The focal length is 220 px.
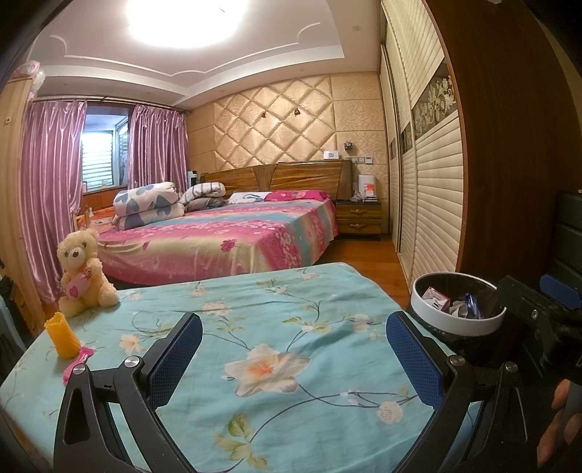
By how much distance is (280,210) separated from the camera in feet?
4.877

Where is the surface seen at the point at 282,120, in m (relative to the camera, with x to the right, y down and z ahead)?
(-0.135, -1.632, 2.566)

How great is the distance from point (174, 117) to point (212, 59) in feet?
3.536

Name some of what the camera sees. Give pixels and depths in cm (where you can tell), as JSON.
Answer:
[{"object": "white-rimmed trash bin", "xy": [457, 320], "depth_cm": 28.0}, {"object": "pink box", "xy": [437, 298], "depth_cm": 34.3}, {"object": "teal floral cloth", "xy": [276, 349], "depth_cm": 31.0}, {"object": "teddy bear", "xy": [83, 278]}, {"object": "large bed", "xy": [226, 237], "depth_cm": 90.1}]

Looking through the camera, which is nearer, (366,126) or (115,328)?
(115,328)

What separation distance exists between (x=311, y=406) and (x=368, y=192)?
2.367m

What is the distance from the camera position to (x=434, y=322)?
31.7cm

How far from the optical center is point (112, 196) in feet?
7.030

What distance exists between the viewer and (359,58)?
5.884 feet

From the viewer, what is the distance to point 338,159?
241.1 centimetres

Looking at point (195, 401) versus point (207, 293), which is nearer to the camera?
point (195, 401)

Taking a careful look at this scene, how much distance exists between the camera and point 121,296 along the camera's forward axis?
0.450 metres

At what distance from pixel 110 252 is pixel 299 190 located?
5.887ft

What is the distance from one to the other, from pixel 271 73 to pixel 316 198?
63.75 inches

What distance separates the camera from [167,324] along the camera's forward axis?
354 mm

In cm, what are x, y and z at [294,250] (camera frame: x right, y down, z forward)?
(0.6, -0.7, 111.7)

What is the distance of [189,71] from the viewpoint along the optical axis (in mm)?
1829

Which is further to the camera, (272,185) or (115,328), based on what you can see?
(272,185)
